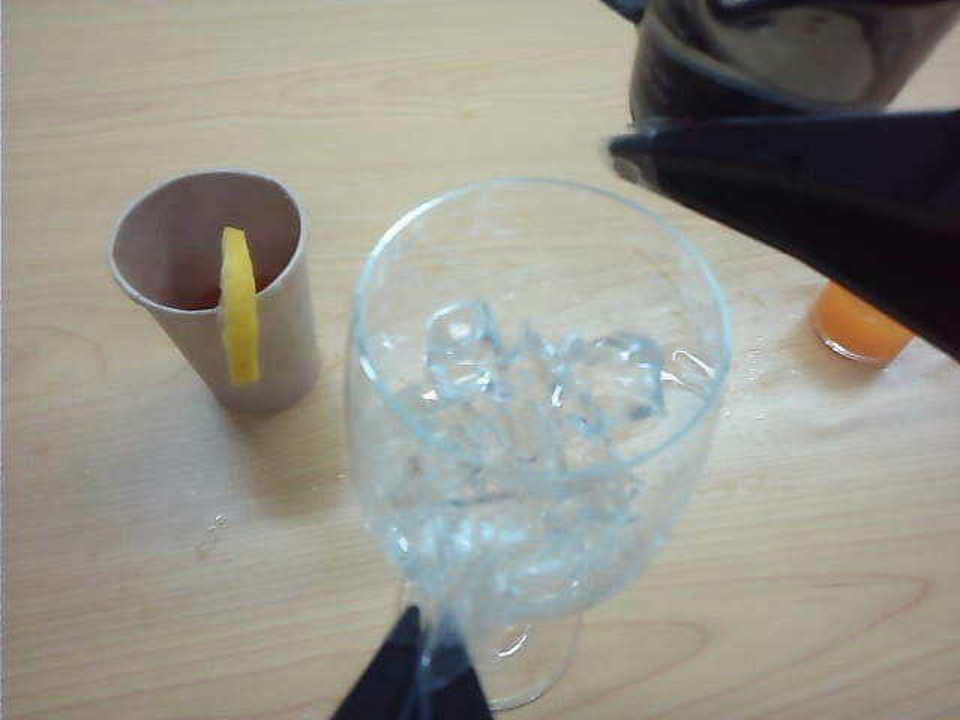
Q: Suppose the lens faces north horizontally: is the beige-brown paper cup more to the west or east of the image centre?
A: west
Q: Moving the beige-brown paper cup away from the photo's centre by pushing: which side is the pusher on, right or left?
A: right
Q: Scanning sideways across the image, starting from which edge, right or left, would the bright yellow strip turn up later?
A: right
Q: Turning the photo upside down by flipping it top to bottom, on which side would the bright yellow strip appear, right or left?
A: left
